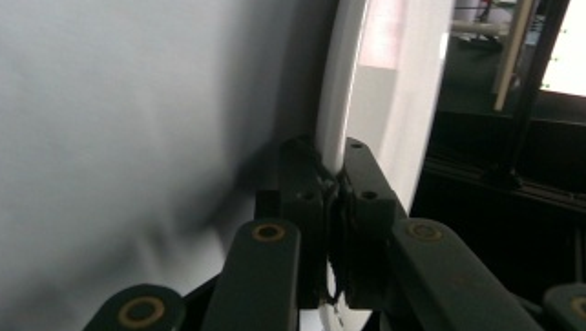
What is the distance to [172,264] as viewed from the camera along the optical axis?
0.077m

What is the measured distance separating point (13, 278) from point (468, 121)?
51.73 inches

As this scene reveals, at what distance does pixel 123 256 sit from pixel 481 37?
5.796 ft

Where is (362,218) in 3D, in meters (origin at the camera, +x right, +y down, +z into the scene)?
(0.013, 0.010, 0.077)

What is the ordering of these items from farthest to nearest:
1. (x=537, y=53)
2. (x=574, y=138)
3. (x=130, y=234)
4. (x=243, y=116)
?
(x=574, y=138) > (x=537, y=53) > (x=243, y=116) > (x=130, y=234)

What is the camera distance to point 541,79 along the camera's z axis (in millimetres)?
1002

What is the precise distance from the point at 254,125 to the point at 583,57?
1.735 metres

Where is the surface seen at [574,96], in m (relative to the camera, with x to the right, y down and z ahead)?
(1.024, -0.254, 1.443)

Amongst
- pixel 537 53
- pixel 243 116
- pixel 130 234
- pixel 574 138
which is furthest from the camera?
pixel 574 138

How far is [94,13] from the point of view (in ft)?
0.170

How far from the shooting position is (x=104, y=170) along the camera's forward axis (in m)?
0.061

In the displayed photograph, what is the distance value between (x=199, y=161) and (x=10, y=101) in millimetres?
41

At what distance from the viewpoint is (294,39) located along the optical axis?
0.088m

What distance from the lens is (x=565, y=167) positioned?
1.152 meters

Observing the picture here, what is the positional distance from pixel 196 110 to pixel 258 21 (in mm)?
27

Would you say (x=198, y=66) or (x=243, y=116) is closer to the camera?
(x=198, y=66)

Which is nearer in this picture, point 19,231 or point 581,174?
point 19,231

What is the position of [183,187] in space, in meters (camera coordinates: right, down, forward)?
(-0.022, 0.004, 0.081)

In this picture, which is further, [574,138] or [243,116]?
[574,138]

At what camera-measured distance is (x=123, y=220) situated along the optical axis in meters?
0.068

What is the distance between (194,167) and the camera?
8.2 centimetres

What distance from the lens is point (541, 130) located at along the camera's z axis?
115.5cm
